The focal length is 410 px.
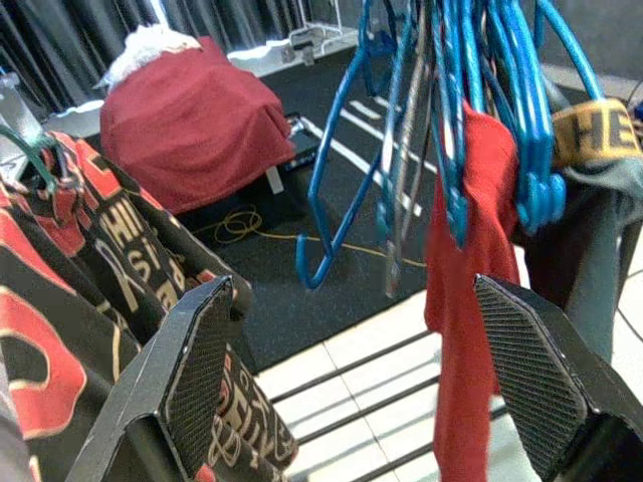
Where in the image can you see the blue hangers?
(455, 121)

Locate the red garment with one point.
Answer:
[467, 302]

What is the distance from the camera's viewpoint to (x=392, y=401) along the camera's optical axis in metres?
0.857

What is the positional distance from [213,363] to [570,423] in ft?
0.235

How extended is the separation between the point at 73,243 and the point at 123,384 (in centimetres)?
35.8

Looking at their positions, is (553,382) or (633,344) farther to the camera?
(633,344)

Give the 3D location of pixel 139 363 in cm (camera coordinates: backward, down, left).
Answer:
(-7.8, 2.5, 3.5)

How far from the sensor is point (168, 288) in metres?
0.500

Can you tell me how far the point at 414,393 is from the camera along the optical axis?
86.6 cm

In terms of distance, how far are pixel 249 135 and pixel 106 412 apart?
3.797 ft

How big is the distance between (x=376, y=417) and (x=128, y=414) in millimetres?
869

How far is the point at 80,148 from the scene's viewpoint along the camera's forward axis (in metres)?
0.432

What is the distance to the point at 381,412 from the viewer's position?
85.2cm

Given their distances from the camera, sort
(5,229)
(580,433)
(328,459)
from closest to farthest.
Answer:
(580,433) < (5,229) < (328,459)

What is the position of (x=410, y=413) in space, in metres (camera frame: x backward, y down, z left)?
(-0.845, 0.371, -0.187)

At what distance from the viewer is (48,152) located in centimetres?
37.2

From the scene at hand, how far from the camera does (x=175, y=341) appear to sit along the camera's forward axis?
8.1 cm

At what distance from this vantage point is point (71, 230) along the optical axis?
0.378m

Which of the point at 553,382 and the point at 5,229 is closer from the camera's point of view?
the point at 553,382
